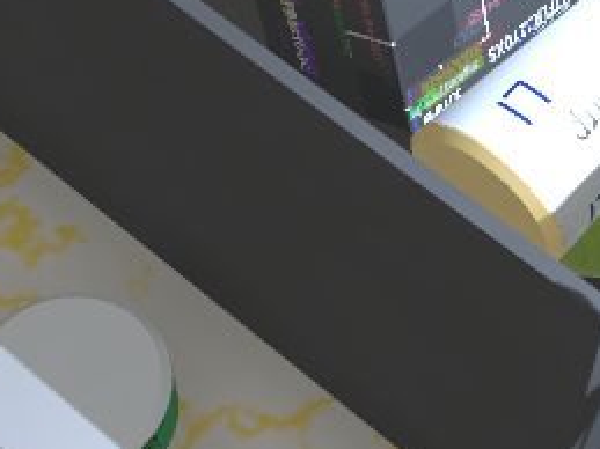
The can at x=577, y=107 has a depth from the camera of 60.8 centimetres.
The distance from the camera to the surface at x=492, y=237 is 50.5 centimetres.
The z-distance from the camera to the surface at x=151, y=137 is 65.7 centimetres.
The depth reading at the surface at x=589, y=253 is 69.3 centimetres.
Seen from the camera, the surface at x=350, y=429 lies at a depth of 71.2 centimetres.
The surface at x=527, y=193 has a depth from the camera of 59.9 centimetres.
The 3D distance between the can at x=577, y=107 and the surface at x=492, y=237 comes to 12.1 centimetres.
